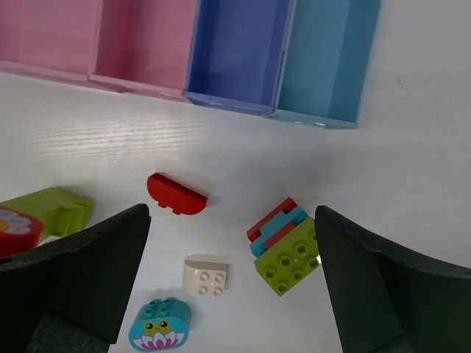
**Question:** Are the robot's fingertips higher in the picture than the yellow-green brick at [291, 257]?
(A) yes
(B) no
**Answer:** A

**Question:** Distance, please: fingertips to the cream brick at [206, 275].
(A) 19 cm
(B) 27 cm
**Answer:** A

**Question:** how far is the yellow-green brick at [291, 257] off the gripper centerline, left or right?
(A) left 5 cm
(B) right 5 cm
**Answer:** B

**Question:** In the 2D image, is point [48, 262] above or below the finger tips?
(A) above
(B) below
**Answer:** B

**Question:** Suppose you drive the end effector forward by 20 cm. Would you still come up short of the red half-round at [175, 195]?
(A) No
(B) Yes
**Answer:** A

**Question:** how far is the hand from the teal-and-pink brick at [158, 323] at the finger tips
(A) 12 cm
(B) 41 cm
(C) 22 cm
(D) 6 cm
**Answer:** C

